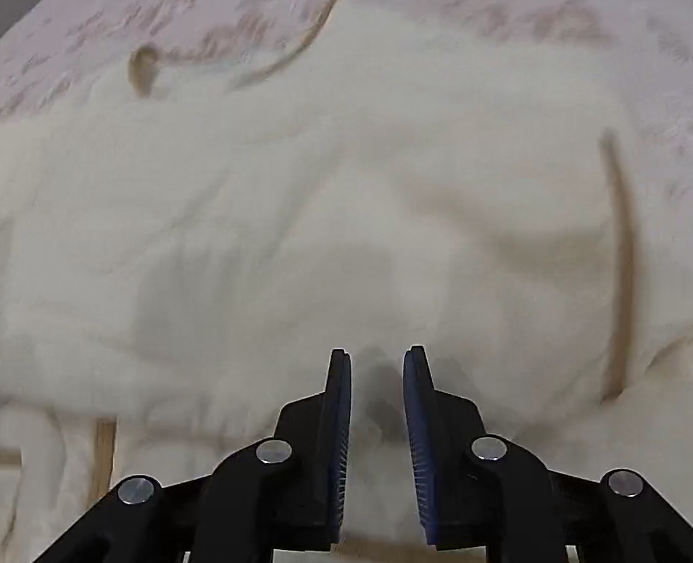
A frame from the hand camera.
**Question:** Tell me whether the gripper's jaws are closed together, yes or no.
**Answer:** No, the jaws are apart with a gap between them.

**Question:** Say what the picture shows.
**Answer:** A black two-fingered gripper is held open over a cream cloth item with tan trim, spread on a pale pink patterned surface.

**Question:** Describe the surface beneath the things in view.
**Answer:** It is a pale pink surface with a mottled, darker pink pattern.

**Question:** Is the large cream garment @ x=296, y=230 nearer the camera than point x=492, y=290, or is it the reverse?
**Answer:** point x=492, y=290

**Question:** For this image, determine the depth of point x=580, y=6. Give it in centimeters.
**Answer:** 31.7 cm

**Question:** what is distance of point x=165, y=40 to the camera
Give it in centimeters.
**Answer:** 38.6 cm

